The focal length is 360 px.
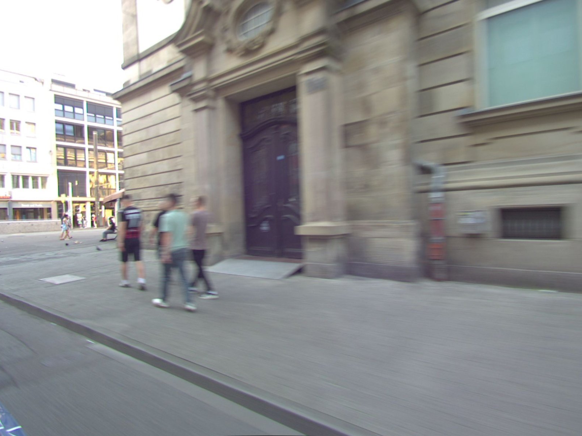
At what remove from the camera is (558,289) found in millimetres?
5379

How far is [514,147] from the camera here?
608cm

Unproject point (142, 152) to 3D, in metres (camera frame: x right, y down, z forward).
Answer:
(-6.00, -2.59, 14.35)

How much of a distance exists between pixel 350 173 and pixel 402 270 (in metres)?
2.00

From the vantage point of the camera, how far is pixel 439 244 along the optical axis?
6.21 metres

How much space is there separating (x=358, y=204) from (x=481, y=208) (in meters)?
2.05

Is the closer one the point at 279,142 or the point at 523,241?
the point at 523,241

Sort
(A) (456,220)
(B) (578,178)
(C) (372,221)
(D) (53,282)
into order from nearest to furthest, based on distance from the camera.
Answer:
(B) (578,178) → (A) (456,220) → (C) (372,221) → (D) (53,282)

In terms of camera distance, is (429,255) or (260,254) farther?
(260,254)

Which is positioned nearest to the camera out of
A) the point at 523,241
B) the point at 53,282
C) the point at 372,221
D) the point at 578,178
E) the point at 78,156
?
the point at 578,178

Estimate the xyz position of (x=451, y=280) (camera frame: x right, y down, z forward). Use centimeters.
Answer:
(273, 104, 635)

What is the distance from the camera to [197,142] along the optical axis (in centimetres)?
902

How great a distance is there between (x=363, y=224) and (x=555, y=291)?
2951mm

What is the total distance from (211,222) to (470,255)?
4.30 metres

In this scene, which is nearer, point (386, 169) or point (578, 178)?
point (578, 178)

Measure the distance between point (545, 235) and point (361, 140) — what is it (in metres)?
3.27

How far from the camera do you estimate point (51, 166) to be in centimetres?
4774

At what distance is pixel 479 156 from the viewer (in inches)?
251

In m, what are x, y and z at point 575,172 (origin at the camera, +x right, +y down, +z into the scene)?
(4.03, -0.62, 5.37)

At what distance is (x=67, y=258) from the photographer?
13113 millimetres

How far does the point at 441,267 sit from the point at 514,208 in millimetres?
1449

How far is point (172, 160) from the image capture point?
13.1m

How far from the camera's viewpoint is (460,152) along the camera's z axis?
6444mm
